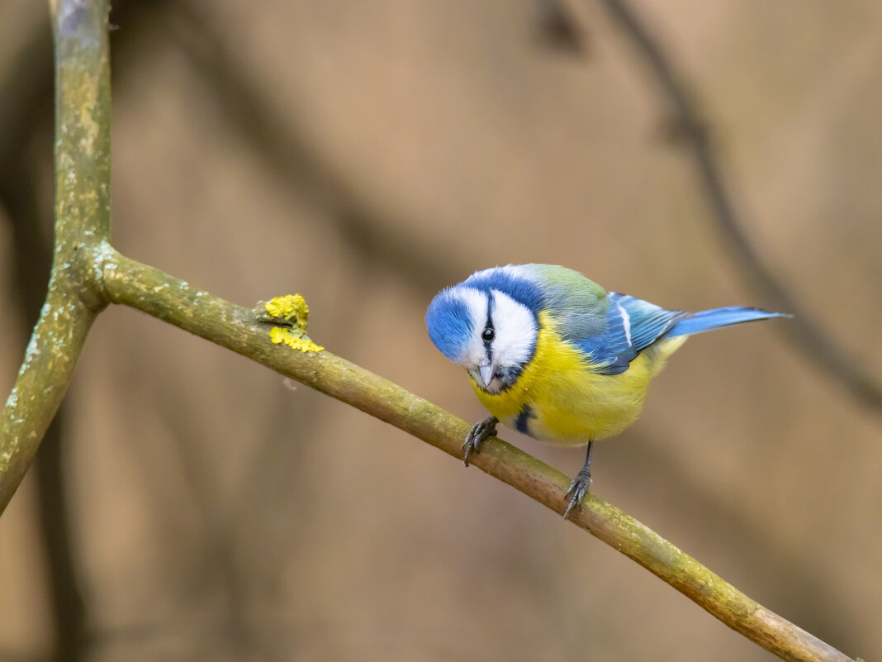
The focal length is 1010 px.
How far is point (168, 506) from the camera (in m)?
0.423
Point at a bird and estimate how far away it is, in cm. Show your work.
Location: (560, 354)
Opposite edges: (433, 343), (785, 314)
Size in the image = √((785 - 433)² + (343 - 314)²) = 353 px
True size ≈ 10.0 cm
Distance from the camera = focal length × true size / size in the image = 1010 × 10.0 / 353 = 28.6 cm
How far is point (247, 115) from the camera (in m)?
0.420
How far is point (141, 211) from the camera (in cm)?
41.6
